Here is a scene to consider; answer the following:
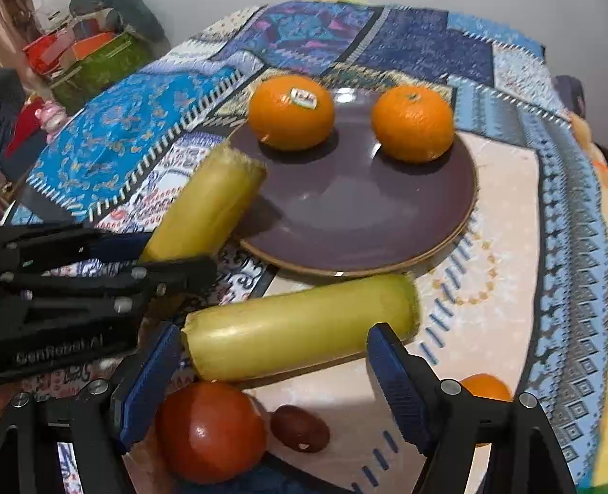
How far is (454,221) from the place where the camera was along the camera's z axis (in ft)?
0.526

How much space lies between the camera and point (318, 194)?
0.201 meters

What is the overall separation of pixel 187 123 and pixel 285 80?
135 millimetres

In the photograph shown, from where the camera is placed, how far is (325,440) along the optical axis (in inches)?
4.20

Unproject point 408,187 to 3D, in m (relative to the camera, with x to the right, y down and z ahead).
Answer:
(0.074, -0.042, 0.195)

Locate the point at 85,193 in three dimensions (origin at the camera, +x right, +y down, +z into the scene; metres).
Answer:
(-0.206, -0.053, 0.221)

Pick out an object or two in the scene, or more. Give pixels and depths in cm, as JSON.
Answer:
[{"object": "red round fruit", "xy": [210, 434], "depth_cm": 8.9}, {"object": "dark purple plate", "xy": [353, 205], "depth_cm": 19.2}, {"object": "small dark red fruit", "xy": [300, 429], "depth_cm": 10.8}, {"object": "yellow-green stick", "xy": [205, 205], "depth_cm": 14.2}, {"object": "small orange", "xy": [484, 388], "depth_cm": 10.4}, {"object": "plain orange", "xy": [412, 124], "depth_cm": 17.6}]

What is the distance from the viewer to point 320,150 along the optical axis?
0.741ft

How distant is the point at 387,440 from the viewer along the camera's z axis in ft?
0.379

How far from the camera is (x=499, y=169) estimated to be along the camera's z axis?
0.201 metres

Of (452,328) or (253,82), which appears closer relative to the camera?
(452,328)

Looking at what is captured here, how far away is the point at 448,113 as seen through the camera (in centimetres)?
17.6

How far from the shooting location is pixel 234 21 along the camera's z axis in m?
0.416

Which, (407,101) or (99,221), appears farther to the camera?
(99,221)

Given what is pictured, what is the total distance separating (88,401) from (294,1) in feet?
2.161

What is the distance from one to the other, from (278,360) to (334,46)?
17.03 inches

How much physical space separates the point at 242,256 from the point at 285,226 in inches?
1.30

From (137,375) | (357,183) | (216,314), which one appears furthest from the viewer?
(357,183)
